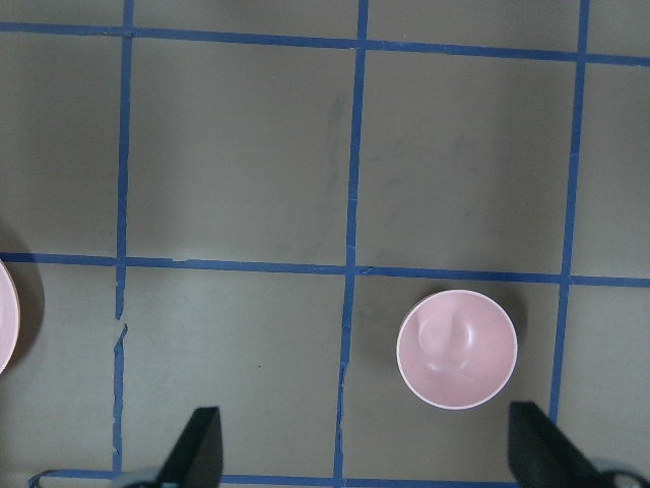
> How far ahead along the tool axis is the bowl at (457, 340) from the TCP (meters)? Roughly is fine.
0.35 meters
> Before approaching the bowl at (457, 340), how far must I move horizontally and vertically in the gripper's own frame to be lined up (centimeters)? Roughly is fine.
Right: 13 centimeters / down: 8 centimeters
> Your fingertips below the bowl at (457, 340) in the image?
Yes
